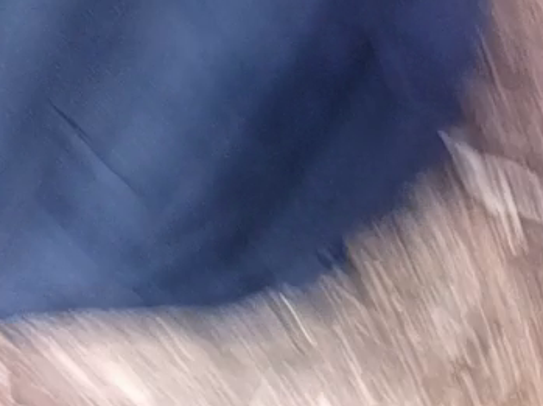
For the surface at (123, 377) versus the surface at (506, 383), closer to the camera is the surface at (506, 383).
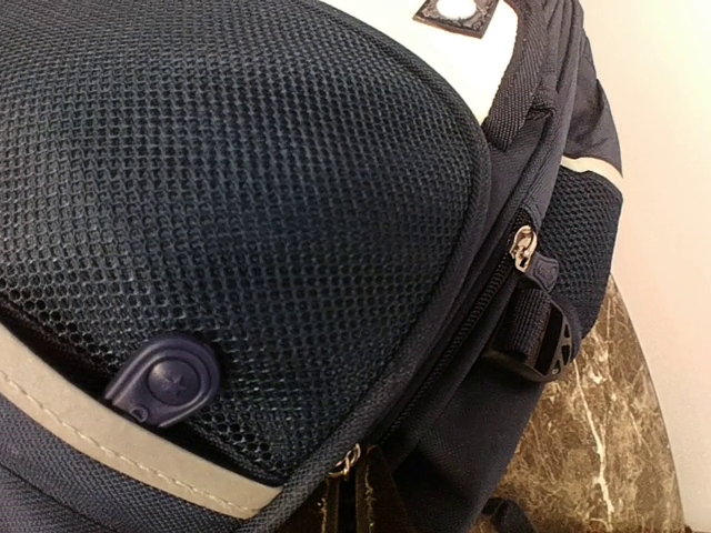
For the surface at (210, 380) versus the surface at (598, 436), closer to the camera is the surface at (210, 380).
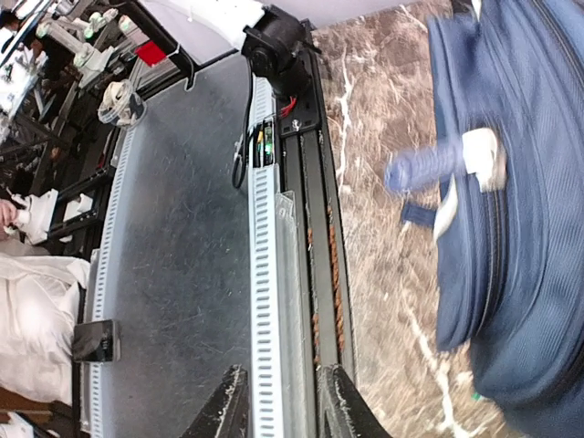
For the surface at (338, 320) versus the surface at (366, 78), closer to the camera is the surface at (338, 320).
